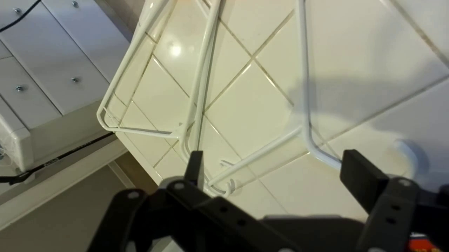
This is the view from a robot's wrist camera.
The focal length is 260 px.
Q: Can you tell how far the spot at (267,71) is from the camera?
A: 26.0 cm
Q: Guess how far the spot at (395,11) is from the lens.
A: 18.1 cm
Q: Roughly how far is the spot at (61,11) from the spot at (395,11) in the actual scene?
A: 184.5 cm
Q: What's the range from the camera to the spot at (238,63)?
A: 27.6 cm
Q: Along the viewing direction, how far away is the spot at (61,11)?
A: 153.2 cm
